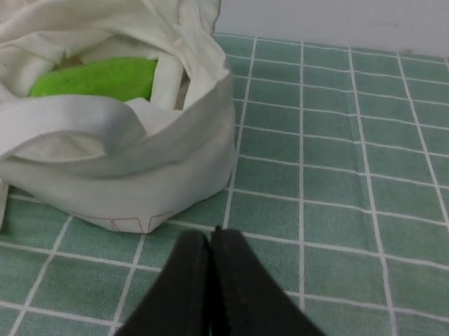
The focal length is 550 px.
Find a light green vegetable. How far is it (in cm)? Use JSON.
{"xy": [117, 77], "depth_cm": 42.0}
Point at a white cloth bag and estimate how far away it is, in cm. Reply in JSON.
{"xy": [120, 161], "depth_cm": 29.7}
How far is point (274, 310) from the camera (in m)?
0.08
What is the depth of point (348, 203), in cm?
39.6
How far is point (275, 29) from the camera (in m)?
0.60
